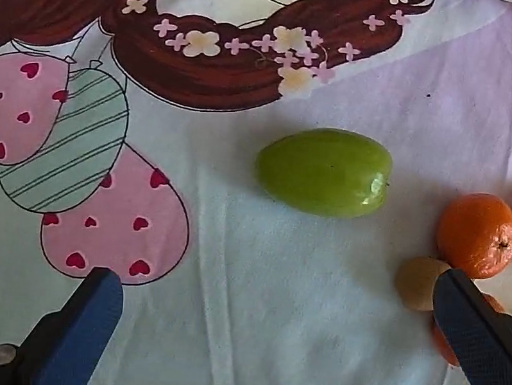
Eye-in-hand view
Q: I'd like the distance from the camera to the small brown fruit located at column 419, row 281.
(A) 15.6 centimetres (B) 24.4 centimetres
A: (A)
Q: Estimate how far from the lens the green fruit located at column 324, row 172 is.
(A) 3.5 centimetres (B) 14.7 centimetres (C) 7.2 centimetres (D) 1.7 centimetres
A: (B)
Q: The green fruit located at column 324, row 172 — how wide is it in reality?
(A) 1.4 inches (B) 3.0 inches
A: (A)
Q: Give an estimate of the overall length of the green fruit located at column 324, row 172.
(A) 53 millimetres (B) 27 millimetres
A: (A)
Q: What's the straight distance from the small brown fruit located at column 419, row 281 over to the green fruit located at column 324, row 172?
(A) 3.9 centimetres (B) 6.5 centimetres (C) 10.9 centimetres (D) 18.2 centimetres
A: (B)
